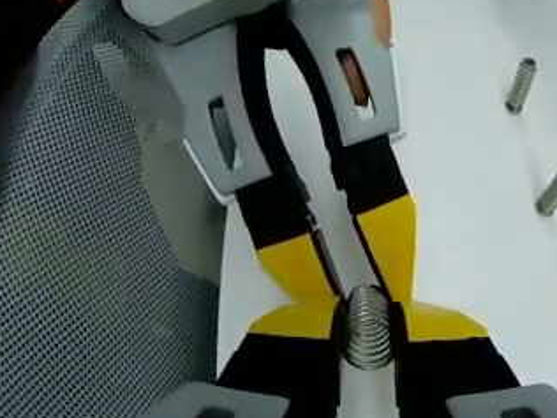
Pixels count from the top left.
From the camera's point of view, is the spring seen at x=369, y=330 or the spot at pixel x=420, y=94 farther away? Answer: The spot at pixel x=420, y=94
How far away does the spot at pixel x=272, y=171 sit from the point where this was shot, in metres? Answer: 0.13 metres
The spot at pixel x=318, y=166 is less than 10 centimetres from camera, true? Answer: No
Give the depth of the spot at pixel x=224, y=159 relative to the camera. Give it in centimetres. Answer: 13 centimetres
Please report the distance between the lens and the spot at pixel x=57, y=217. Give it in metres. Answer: 0.21 metres
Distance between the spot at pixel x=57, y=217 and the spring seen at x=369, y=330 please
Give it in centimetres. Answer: 20 centimetres
